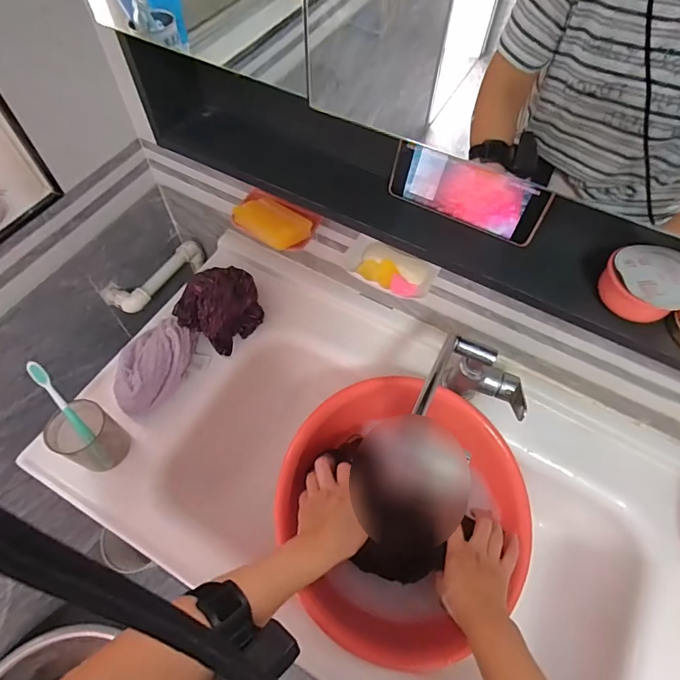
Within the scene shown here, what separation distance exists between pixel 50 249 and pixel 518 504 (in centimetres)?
89.0

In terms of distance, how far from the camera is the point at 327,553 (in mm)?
473

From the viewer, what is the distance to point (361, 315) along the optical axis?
816mm

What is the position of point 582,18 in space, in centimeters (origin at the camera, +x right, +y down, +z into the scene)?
(34.8, -46.1, 63.1)

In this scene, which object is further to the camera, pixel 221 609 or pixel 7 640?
pixel 7 640

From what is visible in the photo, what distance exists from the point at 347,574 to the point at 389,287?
0.402 m

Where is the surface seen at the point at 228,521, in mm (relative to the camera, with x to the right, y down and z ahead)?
(-180, 293, 710)

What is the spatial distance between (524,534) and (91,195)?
0.919m

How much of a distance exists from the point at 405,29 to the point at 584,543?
76.30 inches

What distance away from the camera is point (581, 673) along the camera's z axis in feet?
1.906

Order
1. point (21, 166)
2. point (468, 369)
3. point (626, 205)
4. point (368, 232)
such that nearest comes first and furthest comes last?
point (368, 232), point (468, 369), point (21, 166), point (626, 205)

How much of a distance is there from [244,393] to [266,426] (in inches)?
2.91

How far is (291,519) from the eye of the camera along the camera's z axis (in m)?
0.568

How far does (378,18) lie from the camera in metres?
1.533

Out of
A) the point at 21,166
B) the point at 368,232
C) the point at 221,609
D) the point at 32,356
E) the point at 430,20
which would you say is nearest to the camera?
the point at 221,609

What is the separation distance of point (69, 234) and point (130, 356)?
28.5 centimetres

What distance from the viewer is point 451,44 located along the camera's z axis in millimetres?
2415

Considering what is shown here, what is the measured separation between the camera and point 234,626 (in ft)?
1.237

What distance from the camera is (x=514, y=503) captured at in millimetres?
662

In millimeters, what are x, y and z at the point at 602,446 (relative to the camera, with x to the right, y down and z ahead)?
(408, 165, 683)

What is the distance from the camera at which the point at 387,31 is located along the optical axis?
165.0 centimetres

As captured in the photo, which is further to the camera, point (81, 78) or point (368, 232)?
point (81, 78)

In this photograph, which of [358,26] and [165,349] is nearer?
[165,349]
